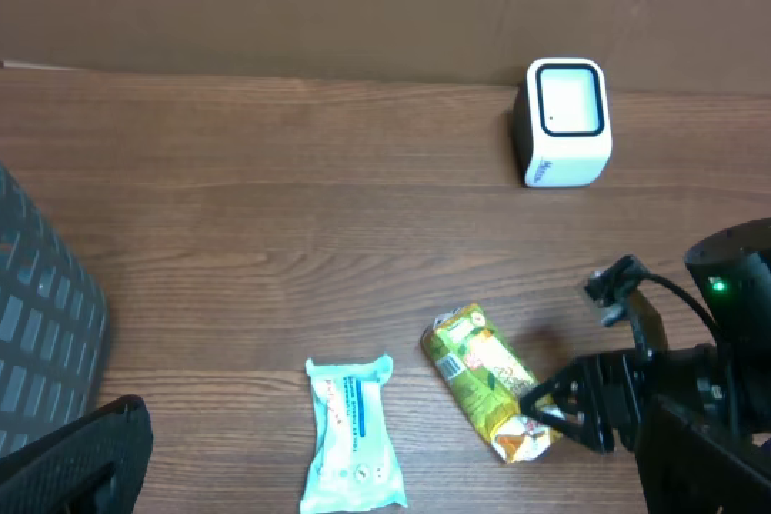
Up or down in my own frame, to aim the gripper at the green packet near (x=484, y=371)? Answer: Down.
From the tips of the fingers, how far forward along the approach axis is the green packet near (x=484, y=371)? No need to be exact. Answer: Roughly 24 cm.
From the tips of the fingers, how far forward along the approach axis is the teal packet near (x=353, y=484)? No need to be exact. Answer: Roughly 18 cm.
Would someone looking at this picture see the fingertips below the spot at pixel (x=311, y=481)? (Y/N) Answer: N.
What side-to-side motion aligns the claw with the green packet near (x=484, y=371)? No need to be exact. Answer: Right 8 cm.
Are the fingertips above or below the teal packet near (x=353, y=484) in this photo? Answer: Above.
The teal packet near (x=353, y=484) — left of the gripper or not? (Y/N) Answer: Y.
